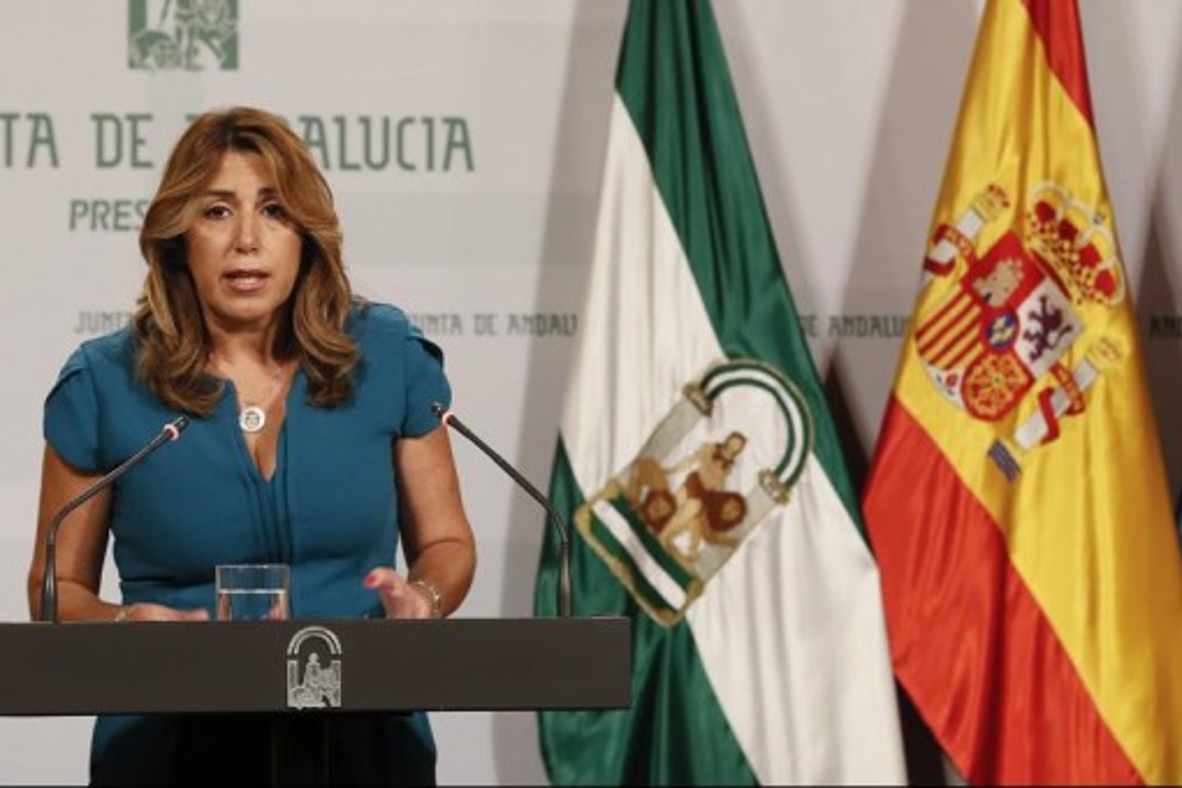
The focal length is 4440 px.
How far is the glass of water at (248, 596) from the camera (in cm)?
502.7
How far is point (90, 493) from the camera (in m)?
5.08
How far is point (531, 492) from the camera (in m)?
5.26
